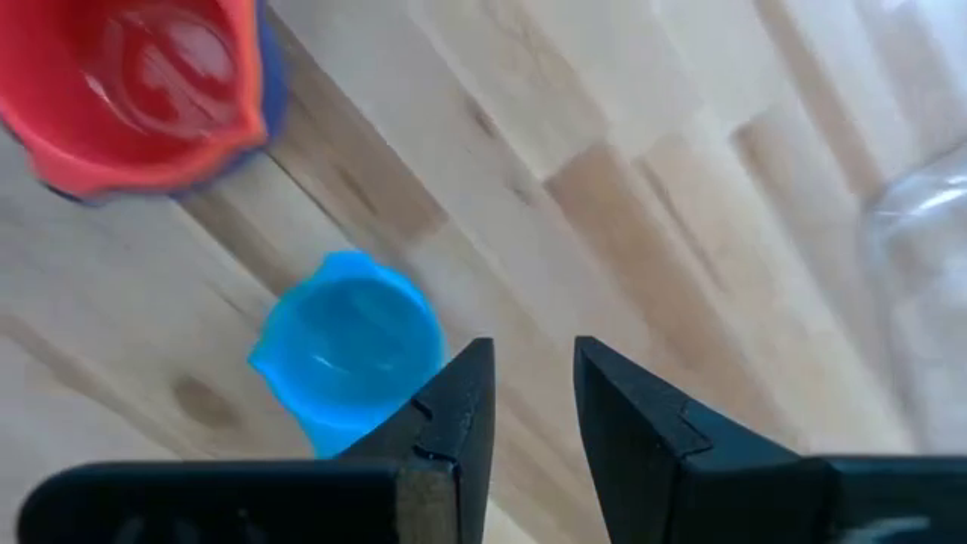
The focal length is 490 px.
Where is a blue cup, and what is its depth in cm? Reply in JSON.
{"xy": [348, 355], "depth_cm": 23.9}
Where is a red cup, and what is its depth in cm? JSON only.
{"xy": [132, 73], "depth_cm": 18.5}
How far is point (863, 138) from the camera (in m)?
0.262
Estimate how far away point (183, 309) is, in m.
0.228
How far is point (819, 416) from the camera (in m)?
0.307
